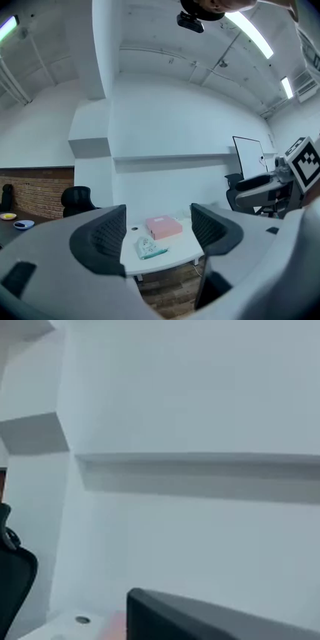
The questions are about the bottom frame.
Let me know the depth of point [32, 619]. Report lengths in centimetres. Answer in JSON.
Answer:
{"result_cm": 81.9}
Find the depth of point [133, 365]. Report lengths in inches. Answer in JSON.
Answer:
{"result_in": 41.5}
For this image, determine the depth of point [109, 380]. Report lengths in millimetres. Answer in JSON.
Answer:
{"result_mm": 1056}
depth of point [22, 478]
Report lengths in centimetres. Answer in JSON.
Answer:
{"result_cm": 98.7}
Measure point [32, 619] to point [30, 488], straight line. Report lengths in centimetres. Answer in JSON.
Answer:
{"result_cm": 64.8}
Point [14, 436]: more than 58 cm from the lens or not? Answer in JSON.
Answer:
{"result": true}
